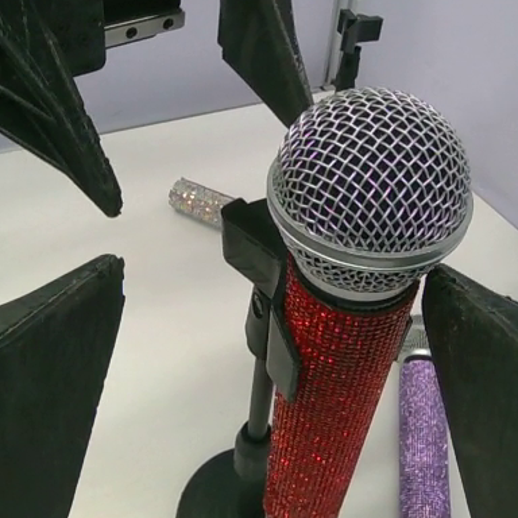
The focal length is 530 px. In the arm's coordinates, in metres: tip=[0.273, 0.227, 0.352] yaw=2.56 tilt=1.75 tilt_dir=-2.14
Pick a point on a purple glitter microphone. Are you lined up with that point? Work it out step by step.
Purple glitter microphone: at (426, 506)
Spot straight below the gripper: (270, 272)
Offset right in the picture ~ 0.144 m
Offset up in the picture ~ 0.056 m, after correcting for the viewing angle (in raw pixels, the point is below the landing spot)
Picture right, in the arm's axes = (cos(yaw), sin(yaw)) = (cos(2.56), sin(2.56)) = (-0.836, 0.549)
Picture up, in the arm's axes = (-sin(yaw), cos(yaw)) = (-0.549, -0.836)
Move = offset right * picture right + offset up * picture up = 0.144 * (-0.836, 0.549) + 0.056 * (-0.549, -0.836) = (-0.151, 0.032) m
Target = tip + move = (0.273, 0.227) + (-0.151, 0.032) = (0.122, 0.259) m
Distance to move = sqrt((-0.151)**2 + 0.032**2) = 0.154 m
Lined up (within 0.02 m)? 0.154 >= 0.02, so no
